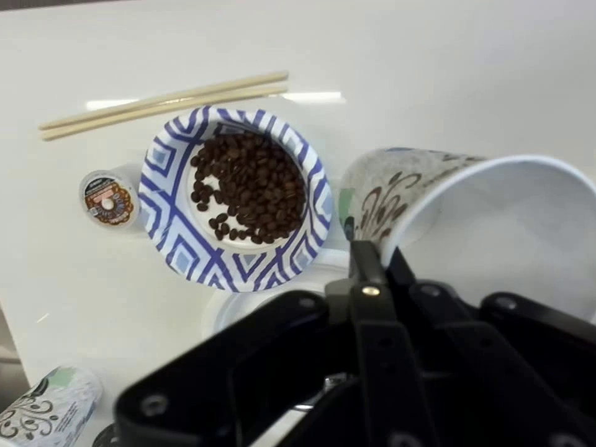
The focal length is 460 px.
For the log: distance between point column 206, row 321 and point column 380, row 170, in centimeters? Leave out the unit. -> 26.7
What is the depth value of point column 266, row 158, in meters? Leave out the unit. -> 0.352
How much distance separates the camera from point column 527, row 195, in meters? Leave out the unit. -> 0.197
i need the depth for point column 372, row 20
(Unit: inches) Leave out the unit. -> 12.5
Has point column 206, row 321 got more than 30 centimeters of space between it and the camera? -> yes
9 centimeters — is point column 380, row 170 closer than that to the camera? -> no
